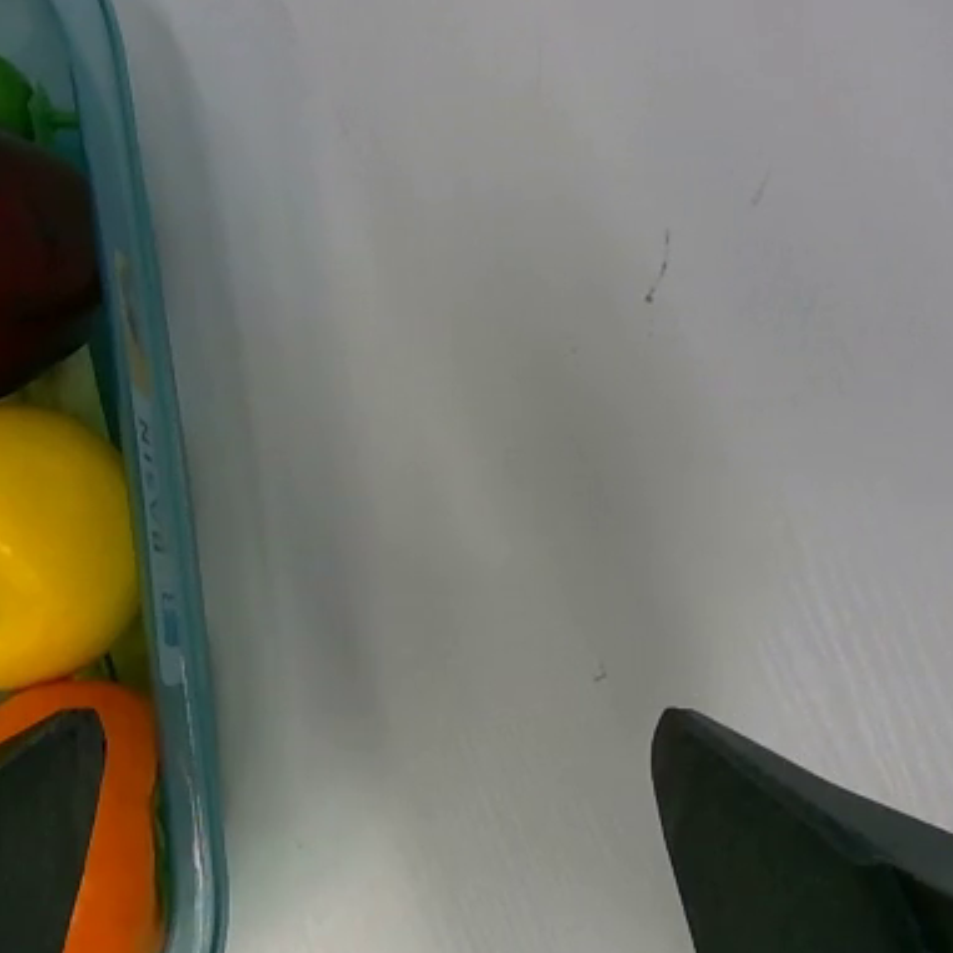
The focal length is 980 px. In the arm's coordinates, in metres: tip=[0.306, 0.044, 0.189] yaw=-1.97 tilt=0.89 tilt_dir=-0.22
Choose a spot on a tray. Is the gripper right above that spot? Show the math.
Tray: pixel (163, 497)
Where the gripper would land: (494, 667)
Offset right in the picture ≈ -0.077 m
Offset up in the picture ≈ 0.049 m
Picture right, in the arm's axes = (cos(yaw), sin(yaw)) = (cos(-1.97), sin(-1.97)) = (-0.389, -0.921)
Picture up, in the arm's axes = (-sin(yaw), cos(yaw)) = (0.921, -0.389)
Move = offset right × picture right + offset up × picture up = -0.077 × (-0.389, -0.921) + 0.049 × (0.921, -0.389) = (0.075, 0.052) m
Goal = tip + move = (0.306, 0.044) + (0.075, 0.052) = (0.381, 0.096) m
Distance to move = √(0.075² + 0.052²) = 0.091 m
Lined up (within 0.02 m)? 0.091 ≥ 0.02, so no
